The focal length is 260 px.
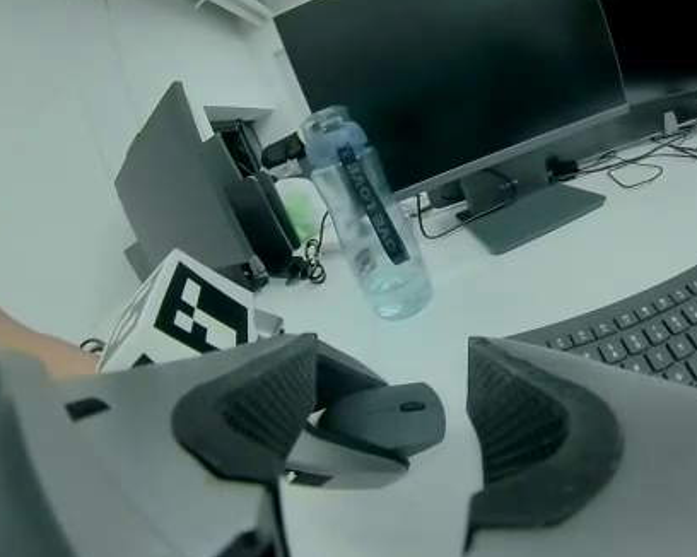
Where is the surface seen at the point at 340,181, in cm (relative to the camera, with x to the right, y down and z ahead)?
(-1.0, -9.5, 24.6)

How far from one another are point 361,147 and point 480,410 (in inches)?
9.53

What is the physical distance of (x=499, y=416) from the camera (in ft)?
0.23

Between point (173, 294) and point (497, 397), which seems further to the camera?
point (173, 294)

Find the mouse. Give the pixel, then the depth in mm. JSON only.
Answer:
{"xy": [386, 422], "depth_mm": 189}

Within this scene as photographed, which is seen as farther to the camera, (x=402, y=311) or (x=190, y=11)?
(x=190, y=11)

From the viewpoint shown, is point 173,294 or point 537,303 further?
point 537,303

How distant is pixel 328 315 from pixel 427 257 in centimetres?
18.4

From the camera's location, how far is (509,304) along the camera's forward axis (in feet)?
0.81

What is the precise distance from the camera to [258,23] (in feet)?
6.53

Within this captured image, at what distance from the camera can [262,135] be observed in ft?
9.16

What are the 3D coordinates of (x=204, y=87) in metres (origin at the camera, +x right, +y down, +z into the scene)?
(-1.288, -1.489, 1.686)

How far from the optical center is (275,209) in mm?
659

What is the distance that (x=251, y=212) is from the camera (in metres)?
0.65

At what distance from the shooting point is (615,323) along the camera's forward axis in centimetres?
13.6

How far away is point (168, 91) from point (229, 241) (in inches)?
10.92

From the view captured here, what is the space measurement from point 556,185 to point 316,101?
44.8 centimetres

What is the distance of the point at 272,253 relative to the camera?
0.70 m
